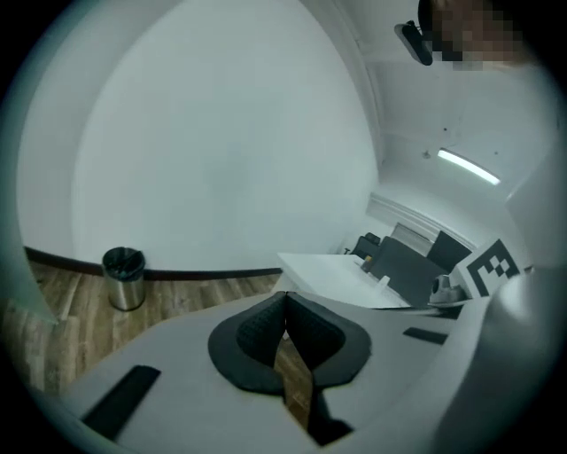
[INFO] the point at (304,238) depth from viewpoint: 71.3 in
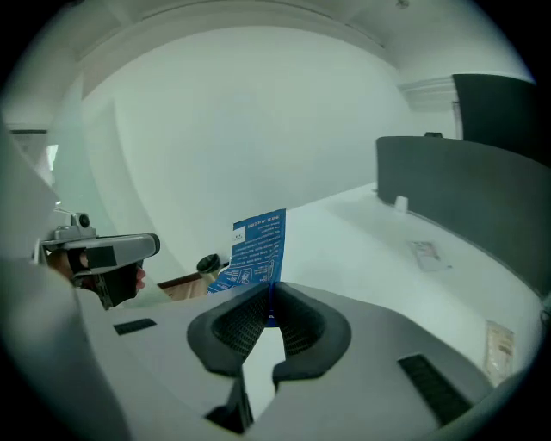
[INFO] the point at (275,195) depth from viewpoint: 49.5 in
